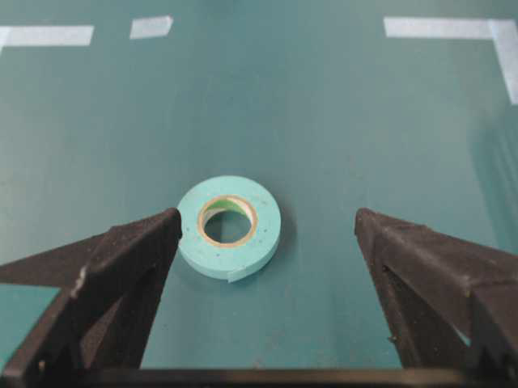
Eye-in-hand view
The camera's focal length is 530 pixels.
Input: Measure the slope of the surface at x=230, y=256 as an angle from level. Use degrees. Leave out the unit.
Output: 3
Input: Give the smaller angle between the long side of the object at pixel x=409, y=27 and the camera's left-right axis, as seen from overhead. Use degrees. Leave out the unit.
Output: 2
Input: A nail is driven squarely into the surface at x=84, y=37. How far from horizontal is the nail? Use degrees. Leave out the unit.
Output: 90
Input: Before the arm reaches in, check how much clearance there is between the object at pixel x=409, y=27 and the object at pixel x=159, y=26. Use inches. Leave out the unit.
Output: 5.5
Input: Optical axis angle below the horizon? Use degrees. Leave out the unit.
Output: 59
